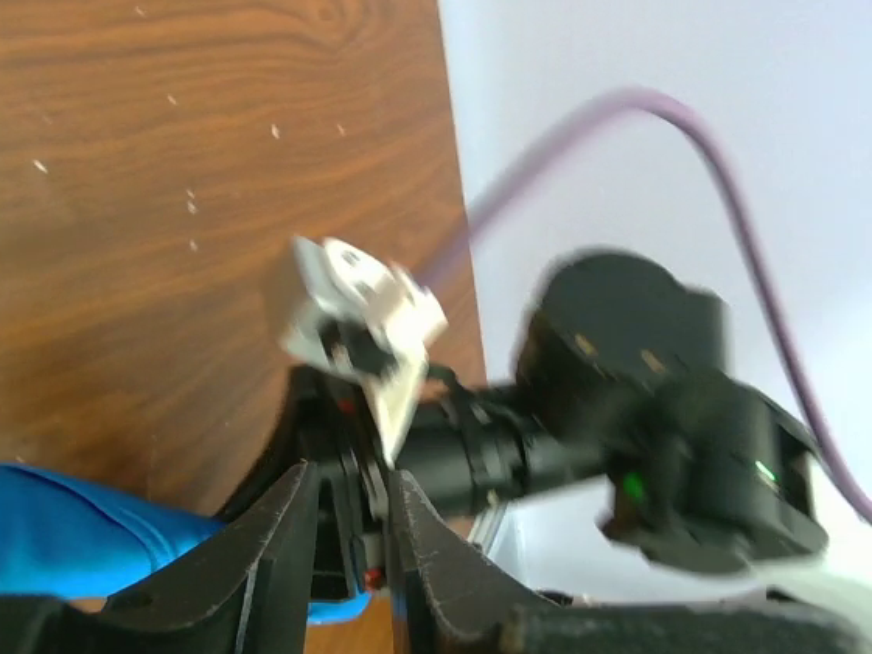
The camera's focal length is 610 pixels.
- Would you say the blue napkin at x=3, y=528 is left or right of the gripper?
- From what I can see, left.
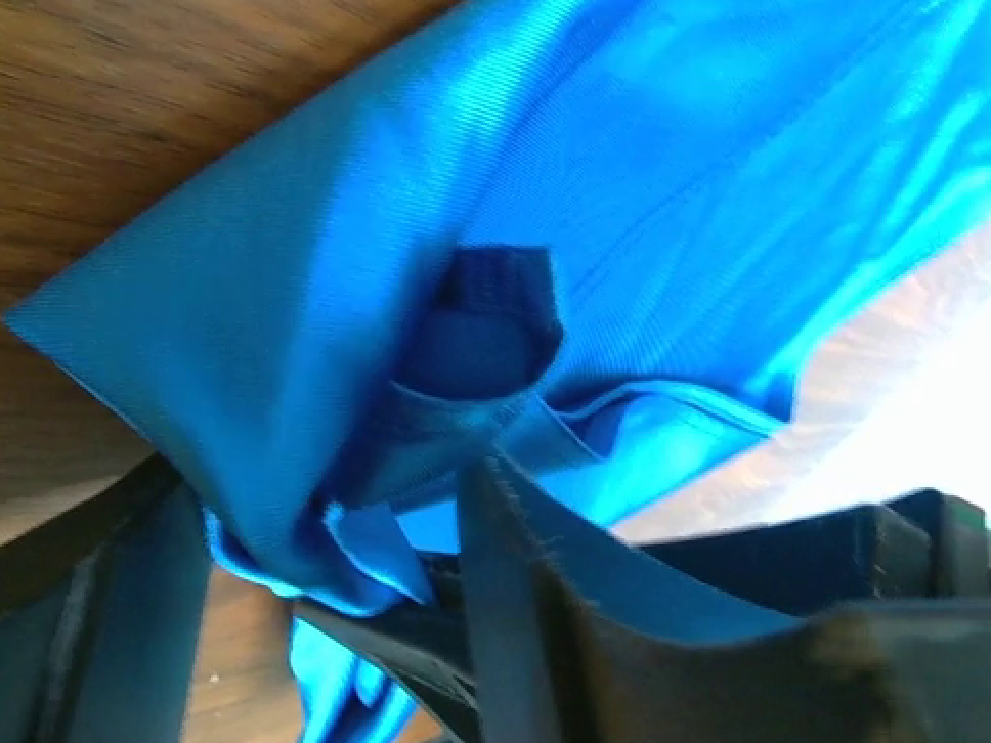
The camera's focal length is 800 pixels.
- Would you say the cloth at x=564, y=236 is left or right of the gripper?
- From what I can see, right.
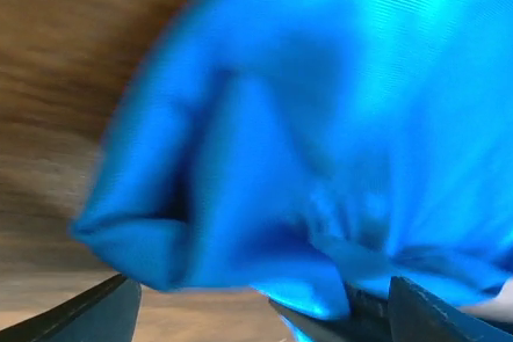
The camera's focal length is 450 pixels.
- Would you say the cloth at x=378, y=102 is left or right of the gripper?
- From what I can see, right.
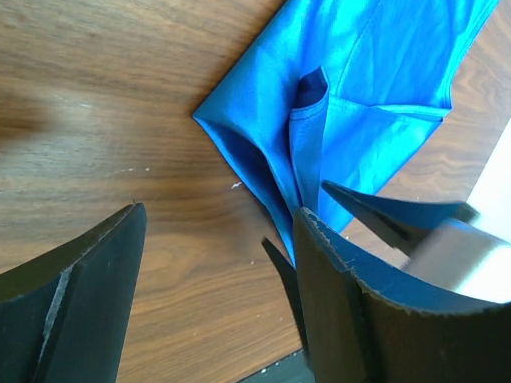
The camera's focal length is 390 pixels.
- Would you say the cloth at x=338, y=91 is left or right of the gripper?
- From what I can see, right.
